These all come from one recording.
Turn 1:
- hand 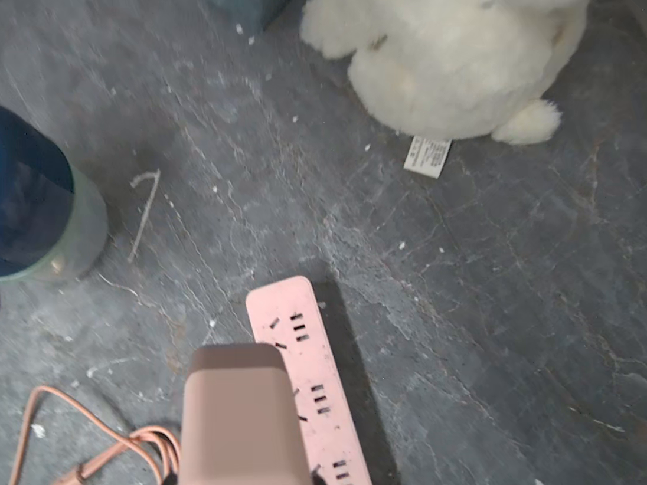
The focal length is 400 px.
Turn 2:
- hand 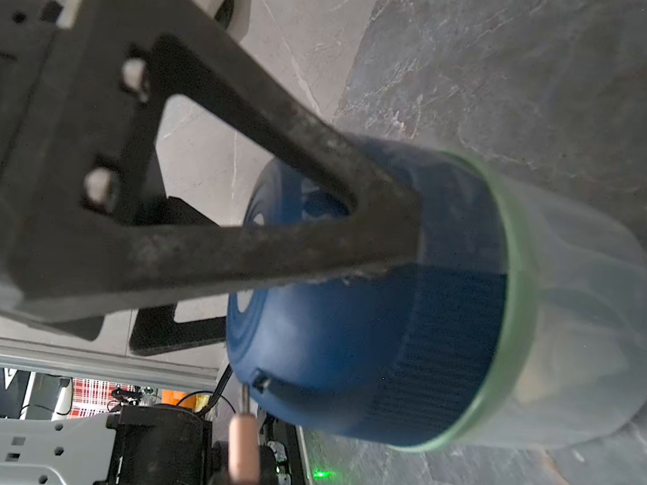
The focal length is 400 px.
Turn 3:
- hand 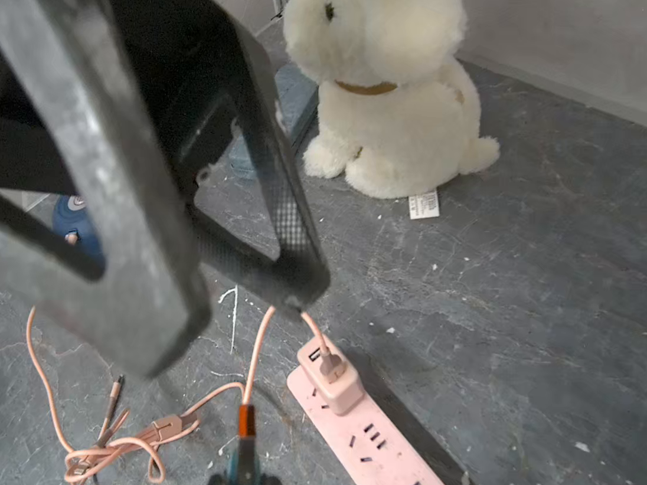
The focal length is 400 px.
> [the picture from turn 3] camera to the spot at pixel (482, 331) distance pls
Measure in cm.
34 cm
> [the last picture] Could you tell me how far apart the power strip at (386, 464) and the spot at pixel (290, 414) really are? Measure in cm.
9 cm
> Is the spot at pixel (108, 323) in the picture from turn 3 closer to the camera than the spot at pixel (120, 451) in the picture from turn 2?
yep
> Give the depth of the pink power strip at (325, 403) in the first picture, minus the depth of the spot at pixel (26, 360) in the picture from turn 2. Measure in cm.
-32 cm
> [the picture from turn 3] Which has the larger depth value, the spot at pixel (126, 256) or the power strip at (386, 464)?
the power strip at (386, 464)
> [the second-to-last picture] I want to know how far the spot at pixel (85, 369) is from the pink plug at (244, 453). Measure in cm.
65 cm
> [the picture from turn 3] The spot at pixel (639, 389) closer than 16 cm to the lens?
nope
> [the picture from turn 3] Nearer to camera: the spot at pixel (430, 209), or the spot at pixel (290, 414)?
the spot at pixel (290, 414)
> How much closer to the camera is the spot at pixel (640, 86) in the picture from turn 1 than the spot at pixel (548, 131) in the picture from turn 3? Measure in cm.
10 cm
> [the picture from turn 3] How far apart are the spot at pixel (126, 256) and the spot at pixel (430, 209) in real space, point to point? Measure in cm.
37 cm
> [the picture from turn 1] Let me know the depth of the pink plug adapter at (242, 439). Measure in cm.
7 cm
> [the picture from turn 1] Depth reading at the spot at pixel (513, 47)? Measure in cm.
22 cm
